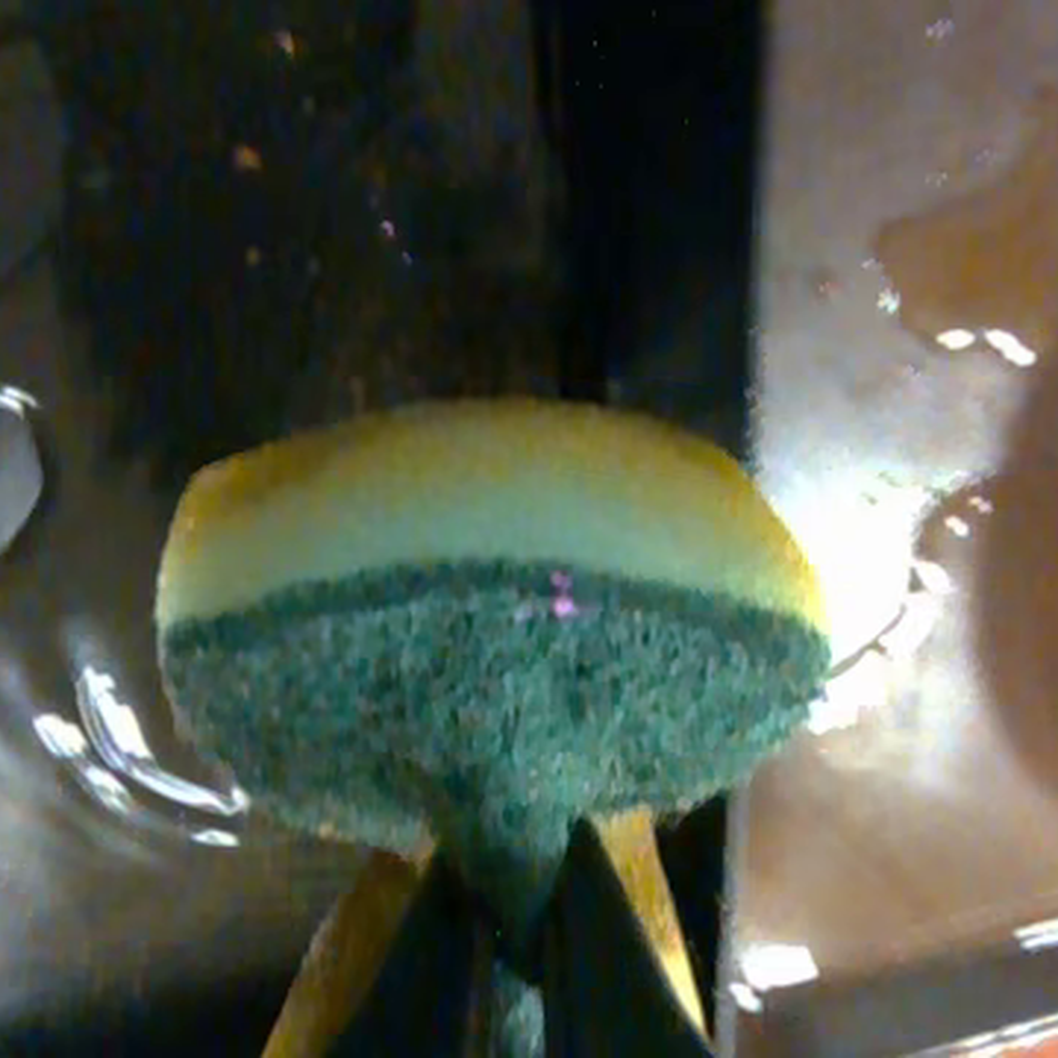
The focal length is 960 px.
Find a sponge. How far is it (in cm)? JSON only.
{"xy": [483, 621], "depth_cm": 7.1}
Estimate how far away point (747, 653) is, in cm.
7.9
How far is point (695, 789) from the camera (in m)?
0.09
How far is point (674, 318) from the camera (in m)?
0.13
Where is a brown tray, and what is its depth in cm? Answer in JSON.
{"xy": [909, 354], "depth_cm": 14.1}
